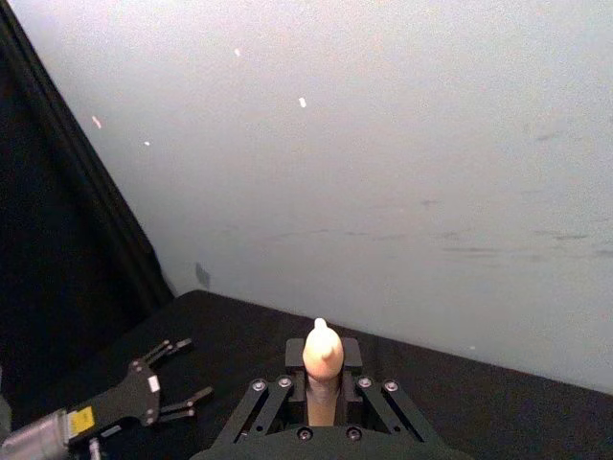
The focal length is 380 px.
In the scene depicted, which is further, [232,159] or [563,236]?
[232,159]

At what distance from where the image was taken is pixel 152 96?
0.655 m

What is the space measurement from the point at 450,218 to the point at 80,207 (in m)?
0.887

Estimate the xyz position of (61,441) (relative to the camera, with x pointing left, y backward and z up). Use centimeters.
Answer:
(24.3, -37.4, -21.1)

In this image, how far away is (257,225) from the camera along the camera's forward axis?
2.114ft

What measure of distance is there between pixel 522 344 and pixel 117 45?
762mm

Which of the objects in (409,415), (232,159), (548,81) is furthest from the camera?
(232,159)

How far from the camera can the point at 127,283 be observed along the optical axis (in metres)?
0.990

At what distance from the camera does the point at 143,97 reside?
67.7 cm

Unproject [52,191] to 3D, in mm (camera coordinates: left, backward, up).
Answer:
(602, -892, 93)

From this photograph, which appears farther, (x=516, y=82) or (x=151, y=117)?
(x=151, y=117)

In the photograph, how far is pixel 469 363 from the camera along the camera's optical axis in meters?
0.467

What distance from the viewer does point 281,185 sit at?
556 millimetres

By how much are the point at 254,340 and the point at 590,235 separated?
1.687 feet

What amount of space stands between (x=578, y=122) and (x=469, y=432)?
1.031 feet

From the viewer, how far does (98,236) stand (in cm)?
95.6

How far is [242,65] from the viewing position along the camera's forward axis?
48.8 centimetres

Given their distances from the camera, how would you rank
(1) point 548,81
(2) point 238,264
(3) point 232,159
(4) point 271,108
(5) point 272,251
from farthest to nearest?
(2) point 238,264, (5) point 272,251, (3) point 232,159, (4) point 271,108, (1) point 548,81

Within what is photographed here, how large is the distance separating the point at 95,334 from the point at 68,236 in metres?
0.260

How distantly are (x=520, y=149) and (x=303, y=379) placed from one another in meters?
0.298

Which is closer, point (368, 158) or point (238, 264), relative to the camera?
point (368, 158)

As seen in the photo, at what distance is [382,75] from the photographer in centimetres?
37.6

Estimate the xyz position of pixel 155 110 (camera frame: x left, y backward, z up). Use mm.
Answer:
(266, -670, 214)
